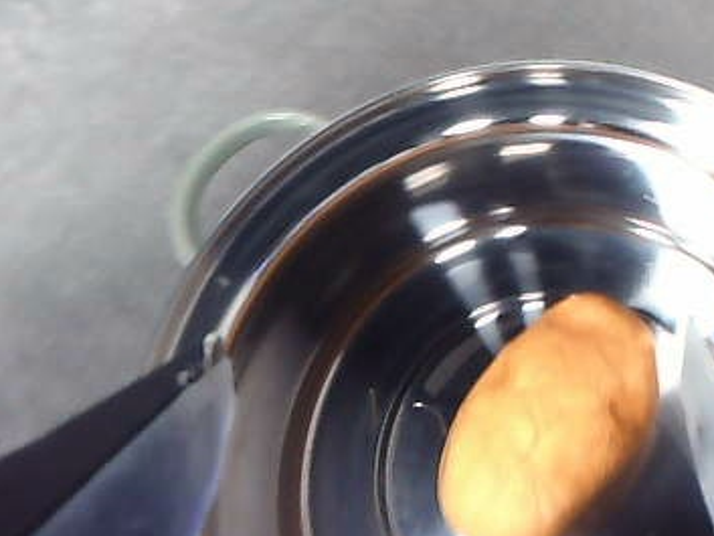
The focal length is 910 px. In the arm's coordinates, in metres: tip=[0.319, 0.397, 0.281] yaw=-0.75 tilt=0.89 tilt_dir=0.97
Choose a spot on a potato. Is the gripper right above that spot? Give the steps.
Potato: at (551, 423)
Where the gripper would land: (549, 532)
Offset right in the picture ≈ 0.003 m
Offset up in the picture ≈ 0.031 m
Picture right, in the arm's axes = (cos(yaw), sin(yaw)) = (cos(-0.75), sin(-0.75)) = (0.732, -0.682)
Picture up, in the arm's axes = (-sin(yaw), cos(yaw)) = (0.682, 0.732)
Move = offset right · picture right + offset up · picture up = 0.003 · (0.732, -0.682) + 0.031 · (0.682, 0.732) = (0.023, 0.021) m
Target = tip + move = (0.319, 0.397) + (0.023, 0.021) = (0.342, 0.418) m
Distance to move = √(0.023² + 0.021²) = 0.031 m
Lined up (within 0.02 m)? 0.031 ≥ 0.02, so no
